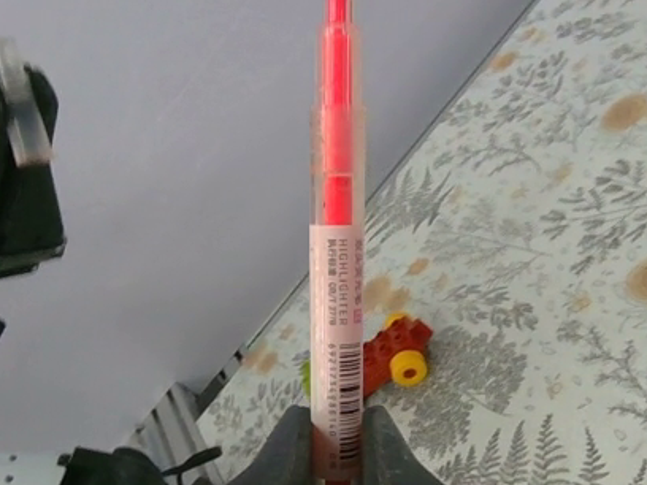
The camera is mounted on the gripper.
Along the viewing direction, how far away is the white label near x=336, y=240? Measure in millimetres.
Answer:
122 millimetres
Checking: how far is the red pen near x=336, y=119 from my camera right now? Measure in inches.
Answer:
4.7 inches
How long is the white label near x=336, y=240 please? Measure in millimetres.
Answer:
46 millimetres
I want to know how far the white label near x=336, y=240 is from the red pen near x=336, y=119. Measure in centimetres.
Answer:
2.1 centimetres
